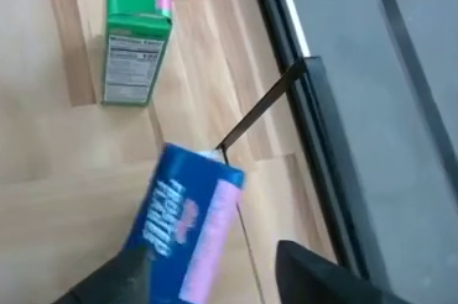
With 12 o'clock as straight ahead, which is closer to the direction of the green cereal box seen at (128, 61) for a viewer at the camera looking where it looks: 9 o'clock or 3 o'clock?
9 o'clock
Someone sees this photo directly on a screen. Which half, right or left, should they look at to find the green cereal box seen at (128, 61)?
left
